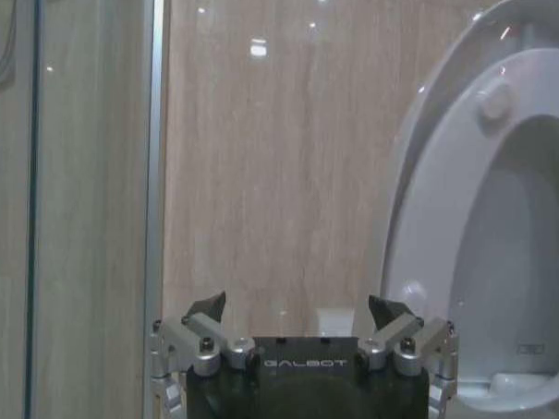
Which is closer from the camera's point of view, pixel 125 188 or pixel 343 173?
pixel 125 188

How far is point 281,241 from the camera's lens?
78.6 cm

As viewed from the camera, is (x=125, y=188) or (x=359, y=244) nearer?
(x=125, y=188)

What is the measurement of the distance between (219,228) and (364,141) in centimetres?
42.4

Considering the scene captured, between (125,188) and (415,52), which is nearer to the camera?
(125,188)

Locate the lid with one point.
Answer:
(422, 160)

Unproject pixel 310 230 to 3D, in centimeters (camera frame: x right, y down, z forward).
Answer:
(7.9, 4.1, 79.1)

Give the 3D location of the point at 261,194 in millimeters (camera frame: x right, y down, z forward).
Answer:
(-51, -30, 784)

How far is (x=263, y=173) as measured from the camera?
0.79 meters

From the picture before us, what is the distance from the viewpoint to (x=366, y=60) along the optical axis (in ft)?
2.64

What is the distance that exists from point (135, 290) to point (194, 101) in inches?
14.78

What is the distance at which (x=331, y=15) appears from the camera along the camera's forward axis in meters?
0.80

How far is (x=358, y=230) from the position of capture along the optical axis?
0.80 metres

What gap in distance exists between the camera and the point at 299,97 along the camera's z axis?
2.602ft

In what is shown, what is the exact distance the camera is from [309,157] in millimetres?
792

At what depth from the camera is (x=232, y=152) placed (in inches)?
30.72

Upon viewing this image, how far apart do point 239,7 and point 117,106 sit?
1.181 ft

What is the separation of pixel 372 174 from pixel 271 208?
0.28m
